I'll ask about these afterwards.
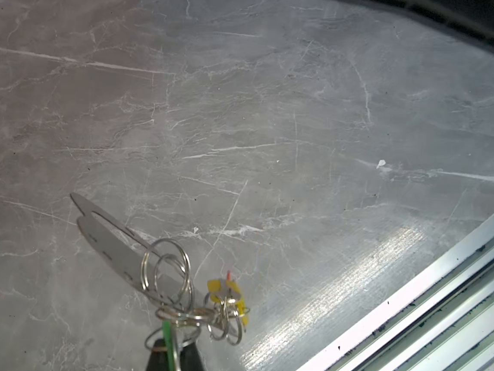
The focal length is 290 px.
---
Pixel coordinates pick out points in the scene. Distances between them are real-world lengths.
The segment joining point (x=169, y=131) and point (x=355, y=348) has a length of 13.6 in.
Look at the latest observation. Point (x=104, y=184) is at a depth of 14.3 in.
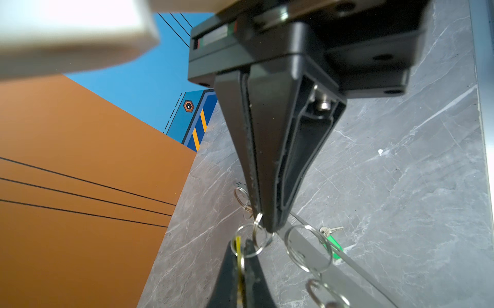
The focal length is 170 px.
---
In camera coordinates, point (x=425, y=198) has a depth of 10.9 in.
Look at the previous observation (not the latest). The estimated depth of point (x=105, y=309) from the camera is 13.5 in.
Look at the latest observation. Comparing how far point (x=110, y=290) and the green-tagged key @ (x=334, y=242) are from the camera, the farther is point (x=110, y=290).
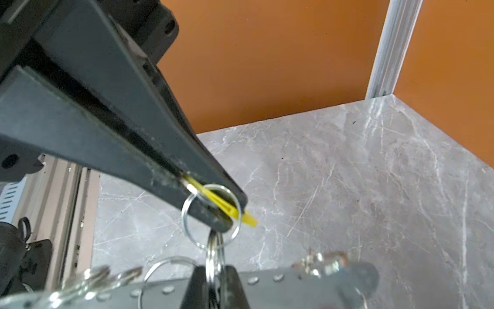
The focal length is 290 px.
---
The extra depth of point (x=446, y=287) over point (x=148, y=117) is 13.8 in.
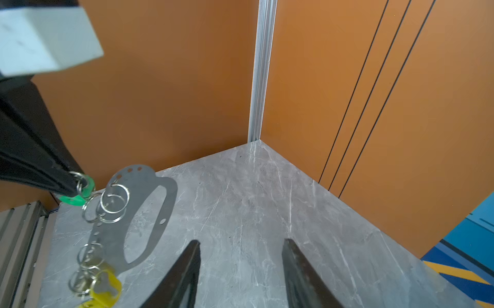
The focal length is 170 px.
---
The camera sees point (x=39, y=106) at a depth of 4.6 in.
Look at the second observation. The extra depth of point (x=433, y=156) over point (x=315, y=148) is 7.6 in.
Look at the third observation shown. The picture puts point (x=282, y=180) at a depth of 21.9 in.
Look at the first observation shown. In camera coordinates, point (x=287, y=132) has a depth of 16.2 in.
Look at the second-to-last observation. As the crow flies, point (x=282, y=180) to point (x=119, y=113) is 19.1 in.
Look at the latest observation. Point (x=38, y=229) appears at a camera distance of 16.6 in.
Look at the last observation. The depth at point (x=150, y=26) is 17.3 in.
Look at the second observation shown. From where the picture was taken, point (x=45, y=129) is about 15.4 in away.
